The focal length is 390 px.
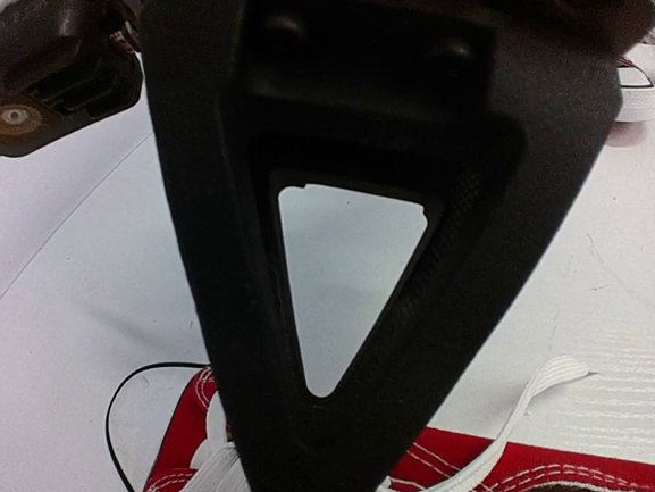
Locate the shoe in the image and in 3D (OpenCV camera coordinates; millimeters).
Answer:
[519,481], at (48, 59, 76)

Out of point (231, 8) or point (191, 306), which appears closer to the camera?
point (231, 8)

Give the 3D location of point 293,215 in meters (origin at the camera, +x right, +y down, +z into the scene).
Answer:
(-0.025, -0.022, 0.281)

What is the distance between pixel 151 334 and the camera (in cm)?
23.8

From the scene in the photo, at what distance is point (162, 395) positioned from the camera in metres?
0.144

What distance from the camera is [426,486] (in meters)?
0.085

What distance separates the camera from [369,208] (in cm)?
26.2

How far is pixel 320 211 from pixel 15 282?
40.1cm

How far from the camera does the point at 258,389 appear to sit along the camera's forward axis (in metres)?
0.049

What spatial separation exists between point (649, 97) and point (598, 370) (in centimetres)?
20.9

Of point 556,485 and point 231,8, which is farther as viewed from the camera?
point 556,485

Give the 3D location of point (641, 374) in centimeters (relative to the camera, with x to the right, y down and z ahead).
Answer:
(14.2, 5.8, 12.7)

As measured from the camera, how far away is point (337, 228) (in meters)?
0.256

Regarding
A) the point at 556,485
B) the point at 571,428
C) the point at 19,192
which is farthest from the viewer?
the point at 19,192

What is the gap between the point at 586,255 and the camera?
0.593 ft

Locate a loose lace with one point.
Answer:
[536, 388]

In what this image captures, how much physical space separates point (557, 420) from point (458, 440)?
0.073 m

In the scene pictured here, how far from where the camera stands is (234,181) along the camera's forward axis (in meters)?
0.044

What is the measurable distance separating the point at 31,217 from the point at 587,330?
60.9 cm
